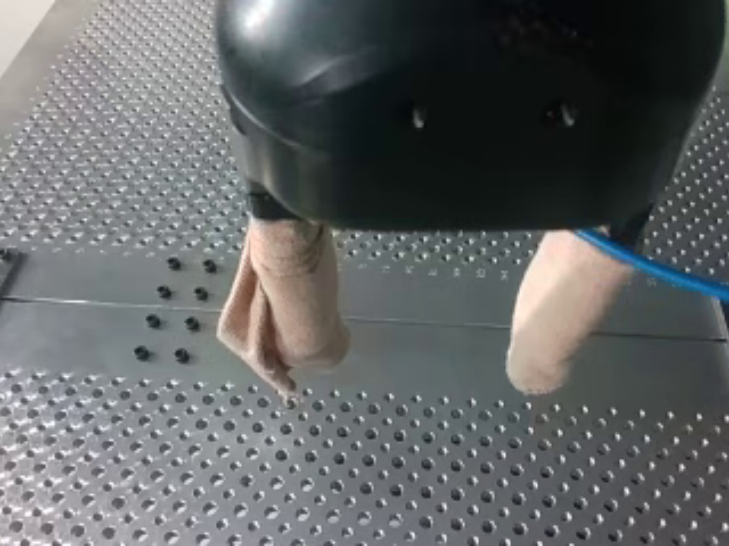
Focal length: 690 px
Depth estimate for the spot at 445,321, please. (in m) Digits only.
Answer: 0.521
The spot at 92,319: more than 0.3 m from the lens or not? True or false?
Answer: True
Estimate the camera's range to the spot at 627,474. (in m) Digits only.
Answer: 0.445
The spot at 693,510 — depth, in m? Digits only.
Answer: 0.430
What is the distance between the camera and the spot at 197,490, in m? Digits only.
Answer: 0.453
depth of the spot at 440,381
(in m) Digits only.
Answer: 0.488
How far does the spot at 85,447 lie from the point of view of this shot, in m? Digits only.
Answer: 0.476
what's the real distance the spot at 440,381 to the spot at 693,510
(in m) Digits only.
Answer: 0.181
